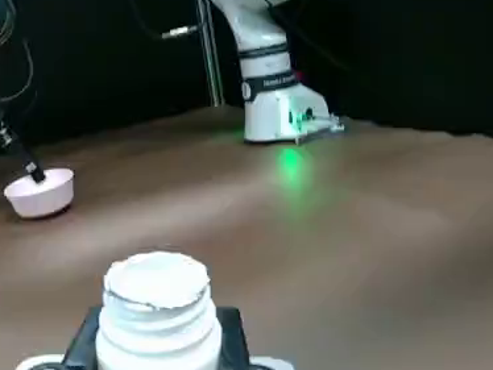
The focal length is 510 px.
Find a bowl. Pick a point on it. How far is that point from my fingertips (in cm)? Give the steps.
Where the fingertips would meet: pixel (166, 332), depth ≈ 15.6 cm
Bowl: pixel (34, 199), depth ≈ 86.1 cm
Forward = object depth - fingertip depth = 86.1 - 15.6 = 70.5 cm
Right of the fingertips ≈ -25.9 cm
Down from the fingertips ≈ 0.5 cm
Distance = √(forward² + right² + down²) = √(70.5² + (-25.9)² + 0.5²) = 75.1 cm
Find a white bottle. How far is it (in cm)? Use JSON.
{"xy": [160, 333], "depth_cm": 12.2}
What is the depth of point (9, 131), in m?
0.92
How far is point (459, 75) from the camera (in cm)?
90.7
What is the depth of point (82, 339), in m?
0.13
